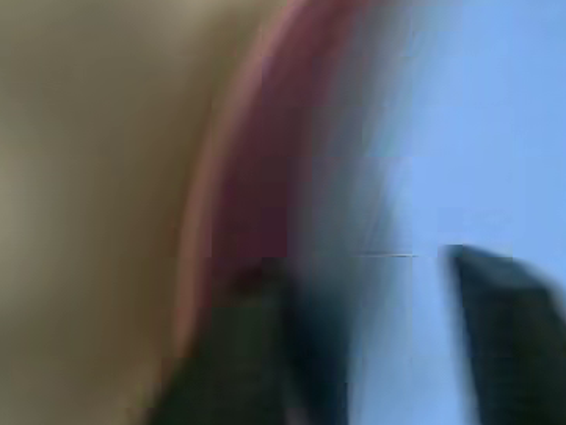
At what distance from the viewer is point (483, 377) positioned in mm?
76

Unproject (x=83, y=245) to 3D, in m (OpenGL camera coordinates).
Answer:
(-0.041, -0.007, -0.129)

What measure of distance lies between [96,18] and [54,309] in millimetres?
62

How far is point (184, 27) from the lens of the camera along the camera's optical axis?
0.148 meters

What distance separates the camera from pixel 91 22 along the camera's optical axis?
132 mm

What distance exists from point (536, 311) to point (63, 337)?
9.1 cm

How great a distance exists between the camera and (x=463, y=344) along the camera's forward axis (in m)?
0.082

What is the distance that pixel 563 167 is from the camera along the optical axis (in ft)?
0.613

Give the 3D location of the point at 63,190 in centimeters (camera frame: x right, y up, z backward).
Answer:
(-4.4, 0.5, -12.7)

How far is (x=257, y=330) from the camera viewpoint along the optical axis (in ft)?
0.246

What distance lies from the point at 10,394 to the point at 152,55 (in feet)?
0.254

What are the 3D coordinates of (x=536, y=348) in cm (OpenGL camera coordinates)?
(3.0, -1.6, -7.1)

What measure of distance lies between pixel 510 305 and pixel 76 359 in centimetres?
8.8

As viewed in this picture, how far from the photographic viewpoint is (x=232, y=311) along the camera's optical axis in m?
0.078

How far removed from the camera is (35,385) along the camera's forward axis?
120mm

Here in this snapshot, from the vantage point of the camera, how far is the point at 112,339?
13.2 cm

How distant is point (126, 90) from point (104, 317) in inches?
1.94
